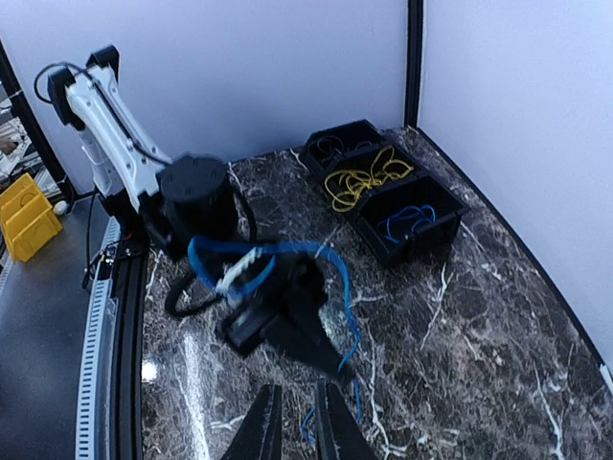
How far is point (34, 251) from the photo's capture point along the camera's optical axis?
0.663 meters

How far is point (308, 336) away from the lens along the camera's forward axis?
240 millimetres

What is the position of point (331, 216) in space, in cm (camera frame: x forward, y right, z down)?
(64.2, 6.8, -2.9)

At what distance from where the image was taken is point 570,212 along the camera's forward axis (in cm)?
41.8

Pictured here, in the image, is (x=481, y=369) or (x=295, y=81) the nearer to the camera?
(x=481, y=369)

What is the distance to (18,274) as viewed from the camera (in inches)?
24.54

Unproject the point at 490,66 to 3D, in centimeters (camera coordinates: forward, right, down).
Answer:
(51.1, 37.9, -32.2)

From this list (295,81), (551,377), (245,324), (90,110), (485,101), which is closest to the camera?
(245,324)

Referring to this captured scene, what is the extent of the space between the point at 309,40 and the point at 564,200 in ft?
2.109

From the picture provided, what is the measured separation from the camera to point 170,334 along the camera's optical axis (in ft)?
1.621

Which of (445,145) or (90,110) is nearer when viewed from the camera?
(90,110)

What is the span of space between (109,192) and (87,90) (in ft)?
0.904

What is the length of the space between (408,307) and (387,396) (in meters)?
0.147

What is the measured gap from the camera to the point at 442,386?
38.8 centimetres

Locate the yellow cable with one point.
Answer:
(364, 177)

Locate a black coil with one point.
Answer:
(331, 147)

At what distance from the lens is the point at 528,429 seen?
12.40 inches

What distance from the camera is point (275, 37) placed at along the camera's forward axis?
0.675 m

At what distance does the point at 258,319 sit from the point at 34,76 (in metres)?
0.819
